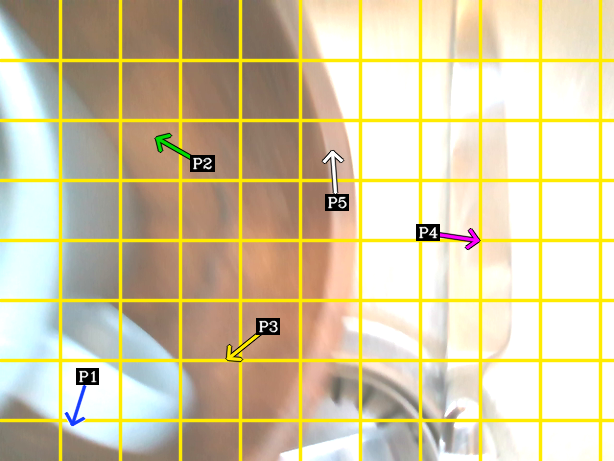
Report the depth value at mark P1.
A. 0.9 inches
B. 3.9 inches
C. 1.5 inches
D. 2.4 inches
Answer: B
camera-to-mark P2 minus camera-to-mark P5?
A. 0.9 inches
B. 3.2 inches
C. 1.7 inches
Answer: C
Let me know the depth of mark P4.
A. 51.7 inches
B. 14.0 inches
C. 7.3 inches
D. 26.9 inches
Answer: C
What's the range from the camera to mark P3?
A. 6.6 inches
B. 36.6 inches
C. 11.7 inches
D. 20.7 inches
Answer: A
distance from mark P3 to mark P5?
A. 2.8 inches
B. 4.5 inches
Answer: A
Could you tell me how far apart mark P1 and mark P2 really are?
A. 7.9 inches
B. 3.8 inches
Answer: B
